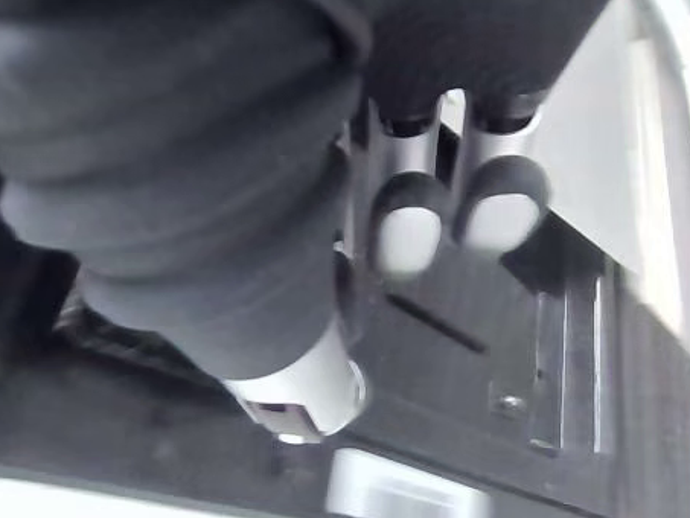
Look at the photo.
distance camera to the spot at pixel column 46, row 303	0.115 m
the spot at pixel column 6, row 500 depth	0.095 m
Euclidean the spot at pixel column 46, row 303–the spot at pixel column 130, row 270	0.080 m
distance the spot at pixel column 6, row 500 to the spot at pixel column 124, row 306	0.077 m
